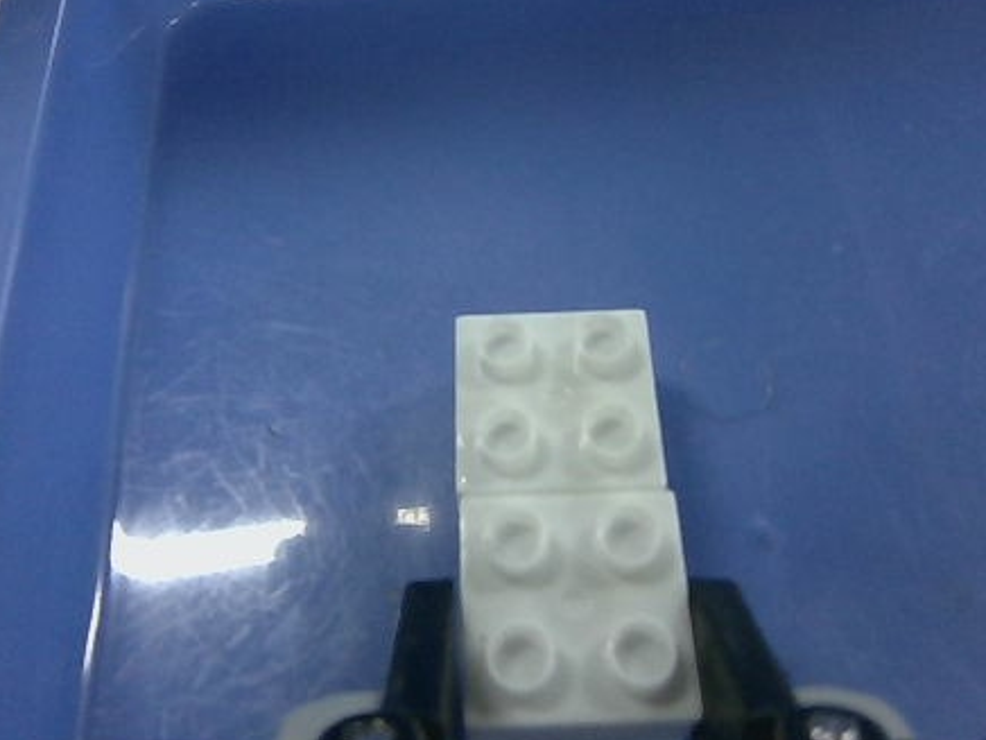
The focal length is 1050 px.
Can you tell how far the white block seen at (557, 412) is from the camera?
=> Somewhere near 16.7 cm.
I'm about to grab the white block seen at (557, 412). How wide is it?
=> About 3.2 cm.
